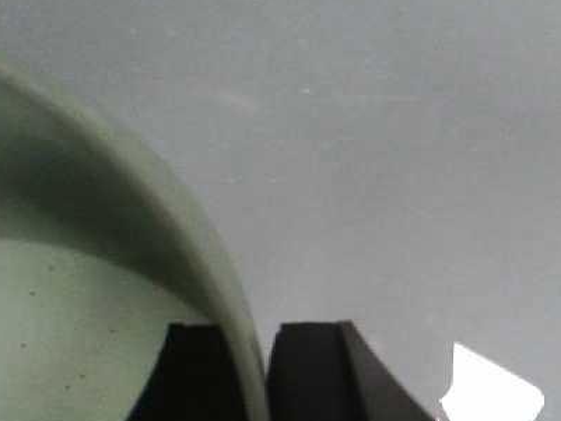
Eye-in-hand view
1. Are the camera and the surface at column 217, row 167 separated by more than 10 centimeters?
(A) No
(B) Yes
(B) Yes
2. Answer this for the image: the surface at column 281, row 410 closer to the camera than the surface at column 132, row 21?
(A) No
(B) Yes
(B) Yes
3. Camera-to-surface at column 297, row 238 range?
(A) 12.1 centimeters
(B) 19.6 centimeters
(B) 19.6 centimeters
